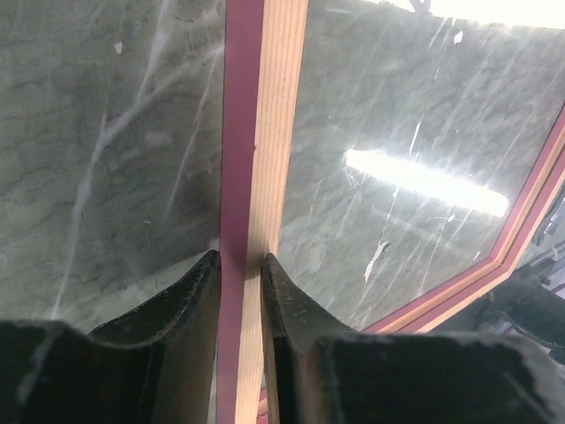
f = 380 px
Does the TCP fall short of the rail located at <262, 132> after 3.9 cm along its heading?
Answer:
no
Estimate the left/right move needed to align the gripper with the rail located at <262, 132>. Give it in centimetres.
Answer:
0.8 cm to the right
